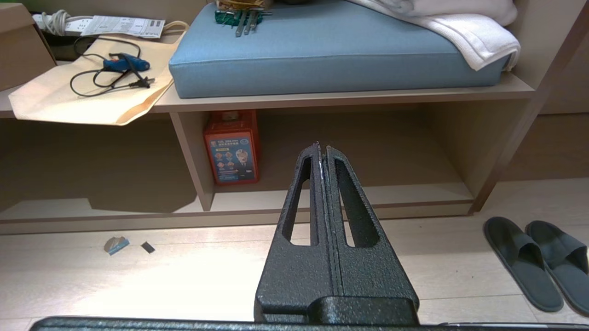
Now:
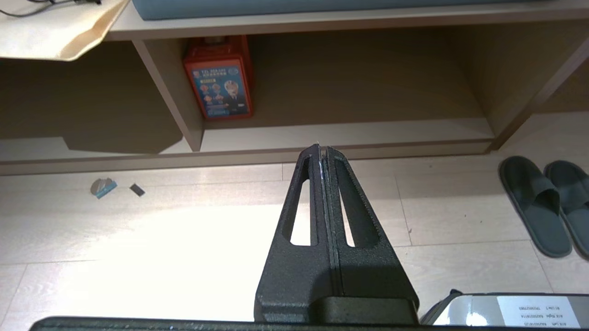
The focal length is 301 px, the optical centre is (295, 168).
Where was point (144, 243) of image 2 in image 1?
[149, 297]
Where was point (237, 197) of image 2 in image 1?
[241, 254]
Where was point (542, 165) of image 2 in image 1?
[523, 225]
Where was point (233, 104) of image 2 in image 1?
[242, 170]
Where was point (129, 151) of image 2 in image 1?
[146, 211]
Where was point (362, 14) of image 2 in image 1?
[347, 95]
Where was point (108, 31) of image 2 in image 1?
[153, 105]
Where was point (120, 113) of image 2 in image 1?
[141, 178]
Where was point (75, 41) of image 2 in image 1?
[128, 111]
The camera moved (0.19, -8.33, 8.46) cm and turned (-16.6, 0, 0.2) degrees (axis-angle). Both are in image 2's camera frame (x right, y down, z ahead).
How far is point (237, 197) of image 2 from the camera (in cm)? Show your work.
Same point in image 1: (241, 254)
Lens distortion: small
Corrected for the turn = (241, 254) rotated by (16.6, 0, -0.2) degrees = (243, 165)
Parallax in y = 165 − 197 = -32 px
Pixels from centre = 165 − 168 = -3 px
Depth = (focal length × move down − pixels from centre × move ahead) ÷ parallax = (301 × (-8.33) − (-3) × 8.46) ÷ (-32) = (-2507.33 − (-25.38)) ÷ (-32) = -2481.95 ÷ (-32) = 77.6 cm
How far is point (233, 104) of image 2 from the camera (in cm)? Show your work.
Same point in image 1: (242, 170)
Lens distortion: small
Corrected for the turn = (242, 170) rotated by (16.6, 0, -0.2) degrees = (240, 81)
Parallax in y = 81 − 104 = -23 px
Pixels from centre = 81 − 168 = -87 px
Depth = (focal length × move down − pixels from centre × move ahead) ÷ parallax = (301 × (-8.33) − (-87) × 8.46) ÷ (-23) = (-2507.33 − (-736.02)) ÷ (-23) = -1771.31 ÷ (-23) = 77.0 cm
